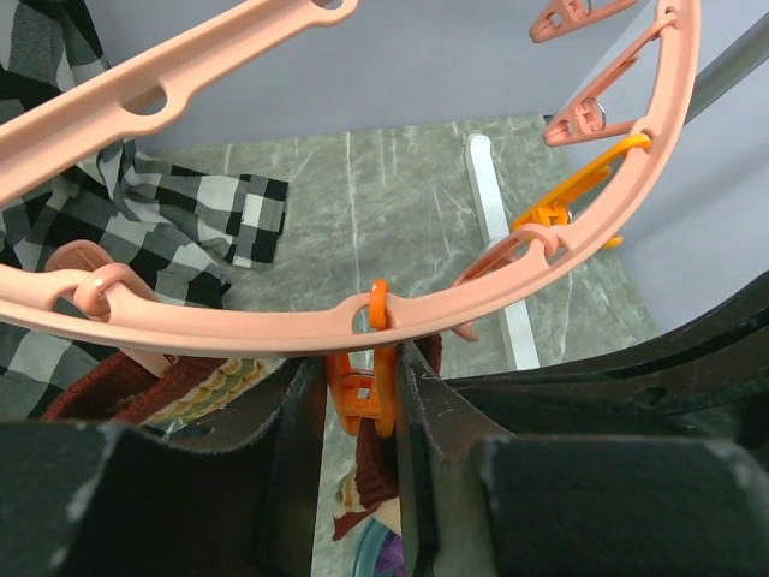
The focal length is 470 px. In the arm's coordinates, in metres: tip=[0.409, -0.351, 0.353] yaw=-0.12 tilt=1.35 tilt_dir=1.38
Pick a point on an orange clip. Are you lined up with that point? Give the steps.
Orange clip: at (362, 393)
Where the gripper would land, going straight down: (364, 347)
Offset right in the image ≈ 0.003 m
Offset up in the image ≈ -0.013 m
Image right, in the arm's axes = (cos(yaw), sin(yaw)) = (cos(-0.12), sin(-0.12)) = (0.993, -0.120)
Image up, in the arm's axes = (-sin(yaw), cos(yaw)) = (0.120, 0.993)
Move = offset right × image right + offset up × image up = 0.003 × (0.993, -0.120) + (-0.013) × (0.120, 0.993) = (0.001, -0.013) m
New position = tip + move = (0.409, -0.351) + (0.001, -0.013) = (0.410, -0.364) m
Length of the move = √(0.001² + (-0.013)²) = 0.013 m
Lined up (within 0.02 m)? 0.013 < 0.02, so yes
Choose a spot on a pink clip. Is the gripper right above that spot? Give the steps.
Pink clip: at (81, 255)
Where the gripper would land, going straight down: (364, 347)
Offset right in the image ≈ -0.080 m
Offset up in the image ≈ 0.011 m
Image right, in the arm's axes = (cos(yaw), sin(yaw)) = (cos(-0.12), sin(-0.12)) = (0.993, -0.120)
Image up, in the arm's axes = (-sin(yaw), cos(yaw)) = (0.120, 0.993)
Move = offset right × image right + offset up × image up = -0.080 × (0.993, -0.120) + 0.011 × (0.120, 0.993) = (-0.078, 0.021) m
New position = tip + move = (0.409, -0.351) + (-0.078, 0.021) = (0.331, -0.330) m
Length of the move = √((-0.078)² + 0.021²) = 0.081 m
Lined up (within 0.02 m)? 0.081 ≥ 0.02, so no
